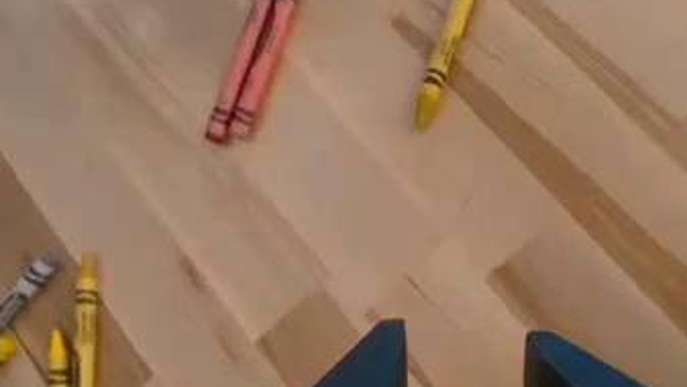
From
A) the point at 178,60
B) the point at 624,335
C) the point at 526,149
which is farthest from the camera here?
the point at 178,60

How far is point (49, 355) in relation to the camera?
1.000 ft

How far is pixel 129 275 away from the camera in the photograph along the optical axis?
0.308 metres

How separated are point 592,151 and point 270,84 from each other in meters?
0.145

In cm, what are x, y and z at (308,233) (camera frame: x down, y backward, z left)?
(1.7, -28.8, 1.4)

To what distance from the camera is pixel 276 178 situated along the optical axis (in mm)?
299

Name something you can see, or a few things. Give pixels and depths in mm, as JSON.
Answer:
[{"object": "yellow crayon", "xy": [453, 25], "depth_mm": 284}]

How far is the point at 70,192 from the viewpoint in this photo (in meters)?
0.327

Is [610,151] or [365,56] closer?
[610,151]

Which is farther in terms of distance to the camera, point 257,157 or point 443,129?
point 257,157

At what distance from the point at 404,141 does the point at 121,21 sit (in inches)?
6.16

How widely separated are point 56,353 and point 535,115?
23.3 centimetres

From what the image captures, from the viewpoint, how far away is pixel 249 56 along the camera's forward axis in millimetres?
312

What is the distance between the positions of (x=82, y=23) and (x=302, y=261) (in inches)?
6.63

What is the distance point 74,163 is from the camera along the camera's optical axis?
0.330m

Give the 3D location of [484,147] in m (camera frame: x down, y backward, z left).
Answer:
(-0.019, -0.274, -0.059)

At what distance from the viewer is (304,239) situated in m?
0.288

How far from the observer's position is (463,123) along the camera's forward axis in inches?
10.99
